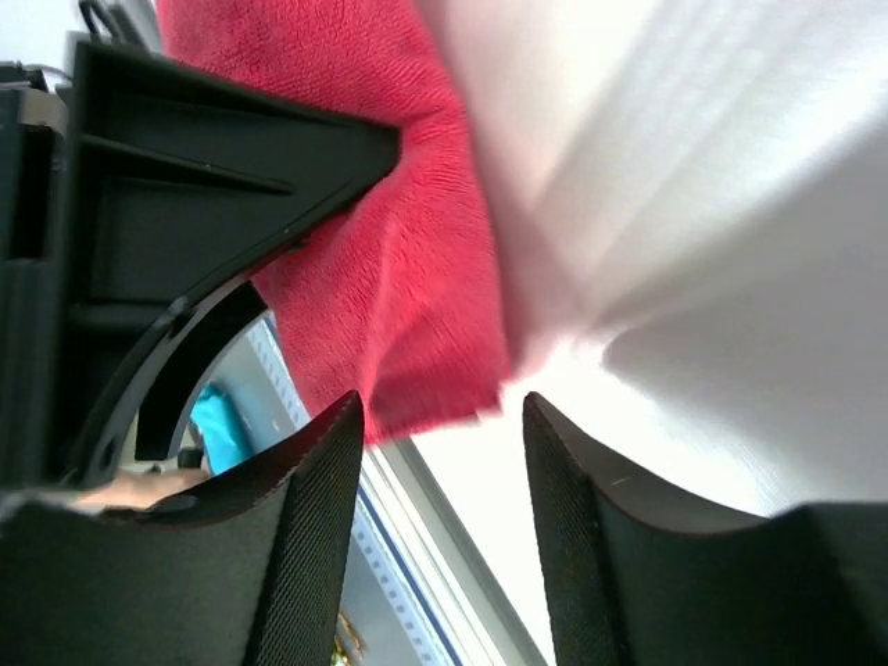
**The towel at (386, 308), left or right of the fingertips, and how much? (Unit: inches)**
left 0.7 inches

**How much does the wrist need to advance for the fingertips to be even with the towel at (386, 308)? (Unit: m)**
0.020 meters

